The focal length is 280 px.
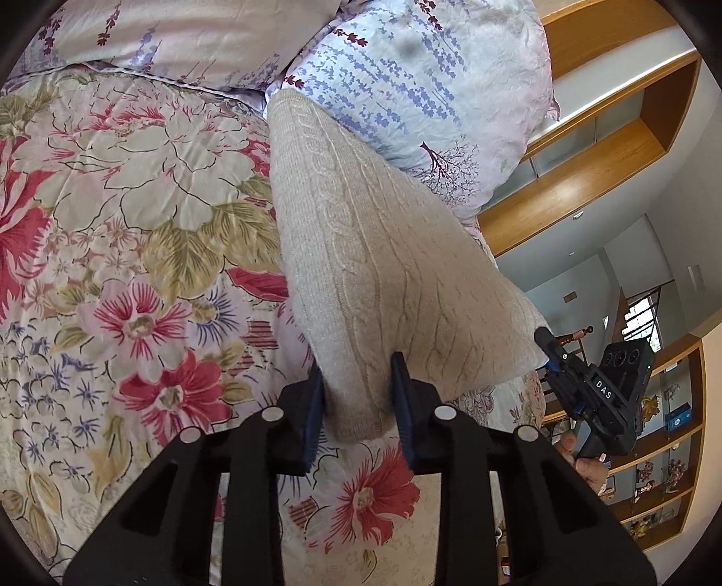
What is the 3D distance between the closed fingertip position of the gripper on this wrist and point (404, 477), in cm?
8.1

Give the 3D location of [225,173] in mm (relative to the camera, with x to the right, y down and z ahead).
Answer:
(-83, -75, 146)

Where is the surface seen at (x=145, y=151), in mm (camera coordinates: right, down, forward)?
(-117, -79, 102)

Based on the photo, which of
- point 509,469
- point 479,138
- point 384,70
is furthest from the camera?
point 479,138

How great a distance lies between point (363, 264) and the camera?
120 mm

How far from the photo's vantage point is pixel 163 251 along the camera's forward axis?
0.331 feet

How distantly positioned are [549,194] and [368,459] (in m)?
1.739

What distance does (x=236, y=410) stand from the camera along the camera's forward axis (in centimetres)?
9.9

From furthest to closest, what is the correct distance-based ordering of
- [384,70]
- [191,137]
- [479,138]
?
[479,138], [384,70], [191,137]

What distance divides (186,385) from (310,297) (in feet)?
0.208

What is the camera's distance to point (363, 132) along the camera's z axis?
0.237m

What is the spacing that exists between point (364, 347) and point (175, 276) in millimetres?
88

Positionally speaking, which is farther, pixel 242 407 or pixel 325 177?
pixel 325 177

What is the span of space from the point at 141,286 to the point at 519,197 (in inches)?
70.09

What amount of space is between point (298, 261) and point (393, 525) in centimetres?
15.3

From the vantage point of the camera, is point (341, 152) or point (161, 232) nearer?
point (161, 232)

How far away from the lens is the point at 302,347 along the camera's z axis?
138mm

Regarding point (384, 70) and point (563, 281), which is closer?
point (384, 70)

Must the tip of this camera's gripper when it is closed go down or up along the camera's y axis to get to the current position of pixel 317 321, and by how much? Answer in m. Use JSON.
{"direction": "up", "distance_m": 0.024}

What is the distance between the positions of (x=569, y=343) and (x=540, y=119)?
195.69 inches

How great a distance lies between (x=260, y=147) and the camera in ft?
0.598

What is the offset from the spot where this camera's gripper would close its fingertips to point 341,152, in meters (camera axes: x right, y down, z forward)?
(-0.011, -0.124, 0.028)

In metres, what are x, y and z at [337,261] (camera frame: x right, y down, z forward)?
(-0.009, -0.014, 0.117)

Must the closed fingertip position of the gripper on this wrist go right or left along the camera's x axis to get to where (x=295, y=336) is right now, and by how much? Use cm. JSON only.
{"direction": "left", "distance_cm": 3.2}

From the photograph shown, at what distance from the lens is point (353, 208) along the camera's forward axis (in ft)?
0.443

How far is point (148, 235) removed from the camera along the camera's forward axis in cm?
9.6

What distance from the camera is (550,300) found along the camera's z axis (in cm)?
439.1
